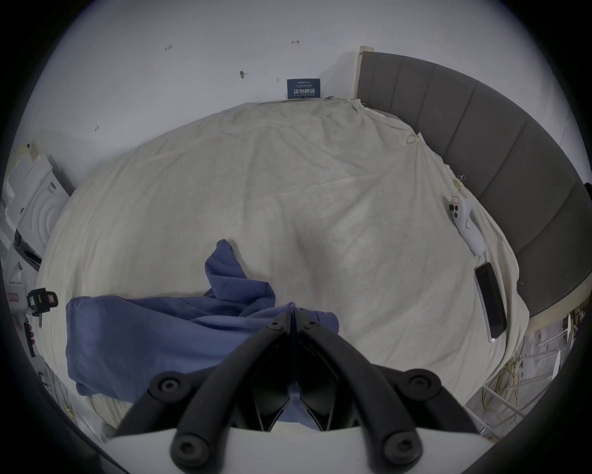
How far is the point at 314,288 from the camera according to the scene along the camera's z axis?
8.69 inches

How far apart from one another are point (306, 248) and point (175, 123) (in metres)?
1.03

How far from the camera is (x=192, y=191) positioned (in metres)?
0.33

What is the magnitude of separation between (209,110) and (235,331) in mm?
1017

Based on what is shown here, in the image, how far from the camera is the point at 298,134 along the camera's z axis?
1.403ft

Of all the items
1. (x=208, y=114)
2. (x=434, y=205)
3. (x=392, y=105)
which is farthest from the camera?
(x=208, y=114)

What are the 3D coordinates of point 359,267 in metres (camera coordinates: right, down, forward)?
(0.088, 0.042, 0.232)

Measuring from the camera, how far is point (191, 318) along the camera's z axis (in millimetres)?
177

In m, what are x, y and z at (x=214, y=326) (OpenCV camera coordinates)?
(-0.092, 0.100, 0.167)

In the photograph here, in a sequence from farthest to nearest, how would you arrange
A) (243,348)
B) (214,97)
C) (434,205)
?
(214,97) → (434,205) → (243,348)

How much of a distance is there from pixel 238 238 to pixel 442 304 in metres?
0.33

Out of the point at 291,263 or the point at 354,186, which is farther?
the point at 354,186

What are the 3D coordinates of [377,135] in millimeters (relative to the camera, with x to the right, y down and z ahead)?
(236, -298, 419)

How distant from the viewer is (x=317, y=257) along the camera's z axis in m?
0.24

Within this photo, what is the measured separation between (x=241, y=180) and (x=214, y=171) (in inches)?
3.59

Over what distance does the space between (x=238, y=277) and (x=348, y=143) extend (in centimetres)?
39.7

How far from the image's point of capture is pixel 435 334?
17.0 cm

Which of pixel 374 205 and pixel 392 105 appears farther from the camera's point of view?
pixel 392 105

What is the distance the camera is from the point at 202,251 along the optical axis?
25.1cm

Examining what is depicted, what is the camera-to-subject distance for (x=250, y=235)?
0.26 m

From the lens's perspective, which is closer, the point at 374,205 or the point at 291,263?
the point at 291,263

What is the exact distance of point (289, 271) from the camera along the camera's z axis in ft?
0.77

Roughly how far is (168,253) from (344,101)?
2.962ft
